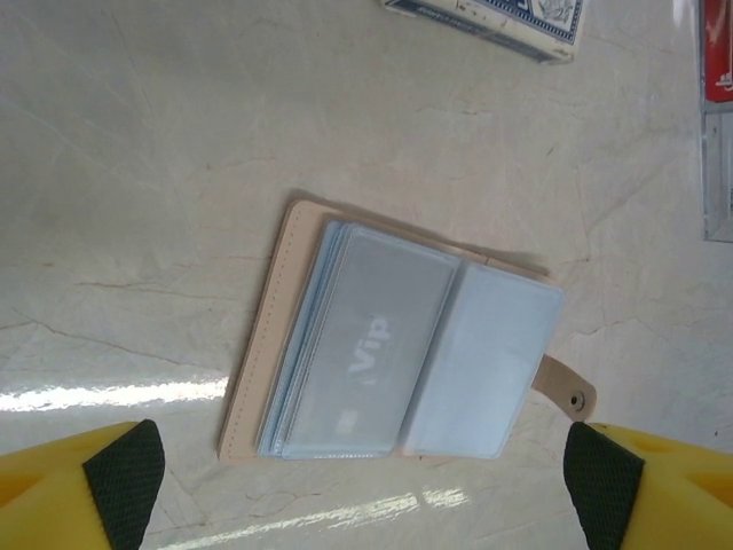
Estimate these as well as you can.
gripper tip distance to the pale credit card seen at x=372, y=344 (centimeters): 9
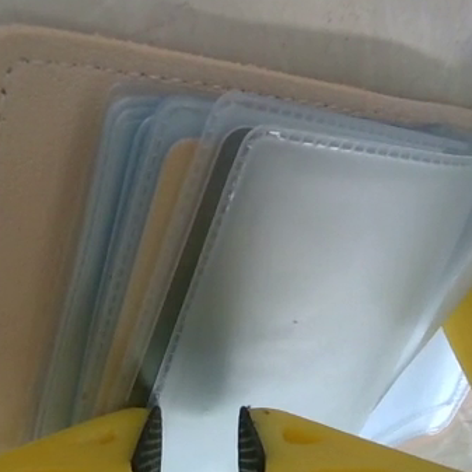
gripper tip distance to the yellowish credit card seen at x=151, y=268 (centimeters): 3
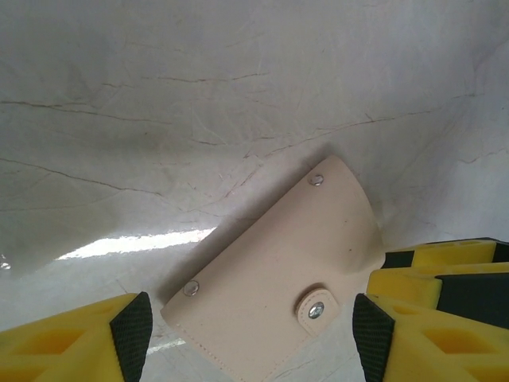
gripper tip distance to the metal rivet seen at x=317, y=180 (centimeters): 7
